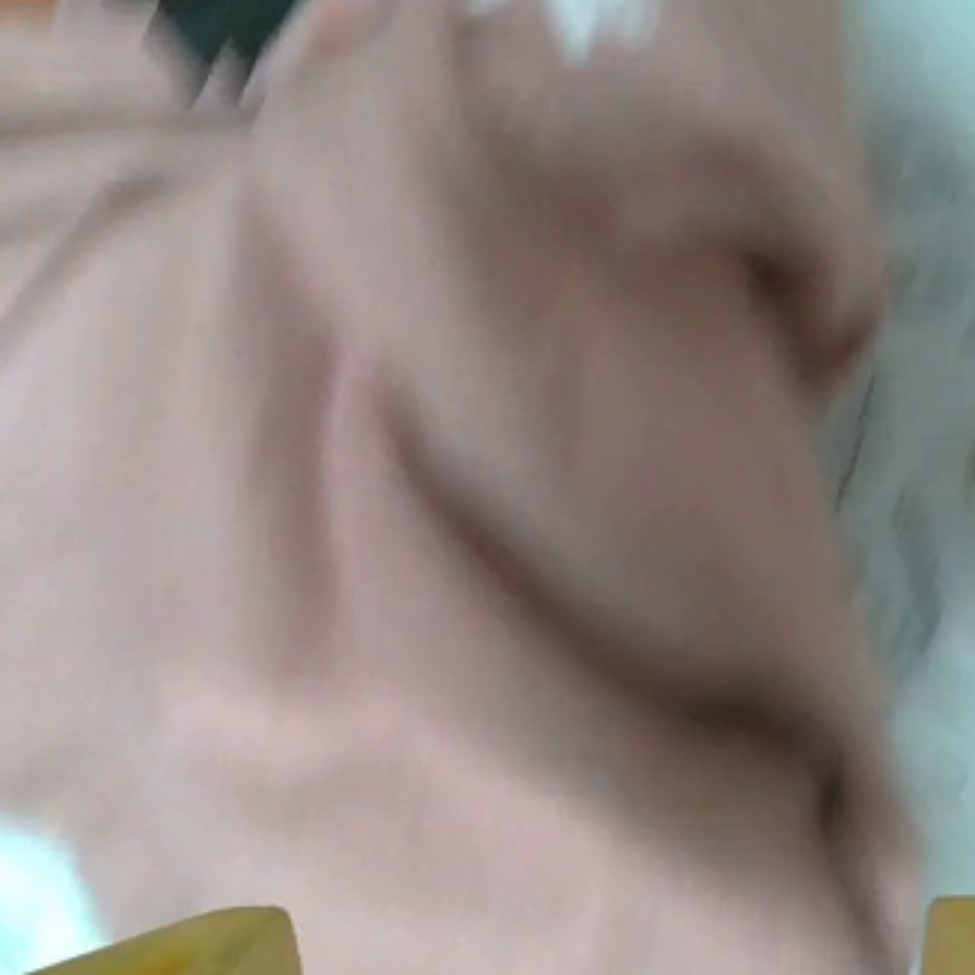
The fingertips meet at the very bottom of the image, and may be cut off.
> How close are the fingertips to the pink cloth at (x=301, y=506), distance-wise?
11.5 cm
